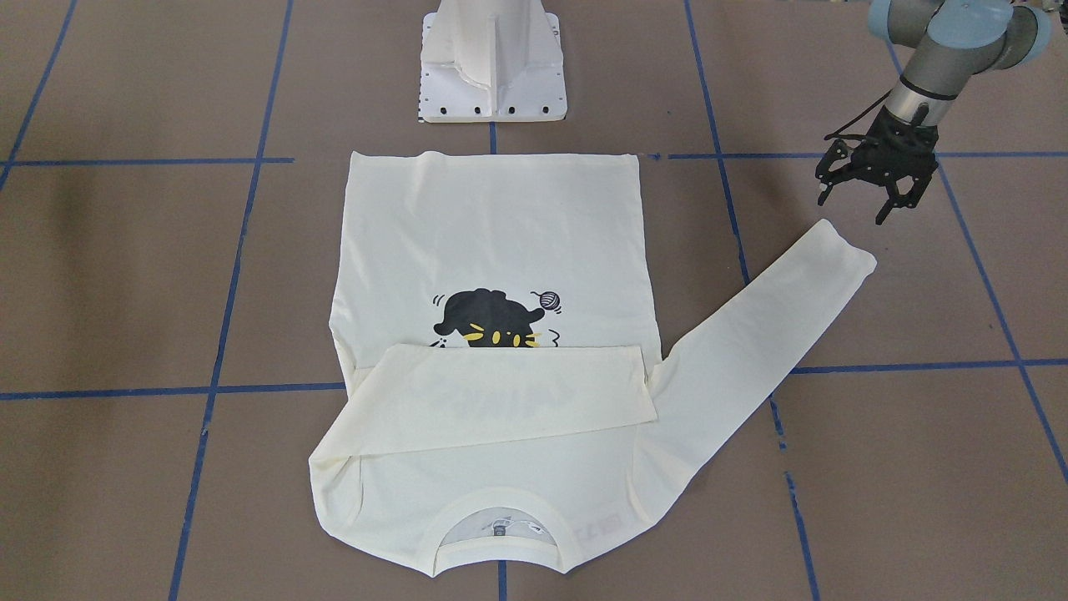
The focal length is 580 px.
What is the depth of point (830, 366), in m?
0.865
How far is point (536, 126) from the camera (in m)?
1.028
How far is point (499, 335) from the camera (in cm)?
85.3
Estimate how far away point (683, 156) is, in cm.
101.9
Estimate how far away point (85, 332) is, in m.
0.839
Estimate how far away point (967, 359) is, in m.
0.880
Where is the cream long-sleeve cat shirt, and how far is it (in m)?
(521, 407), 0.806 m
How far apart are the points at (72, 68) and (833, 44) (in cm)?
143.4
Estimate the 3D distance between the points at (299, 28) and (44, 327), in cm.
67.9
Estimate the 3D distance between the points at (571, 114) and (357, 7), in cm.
49.0
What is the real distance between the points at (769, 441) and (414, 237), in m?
0.613
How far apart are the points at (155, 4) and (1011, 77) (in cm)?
168.8
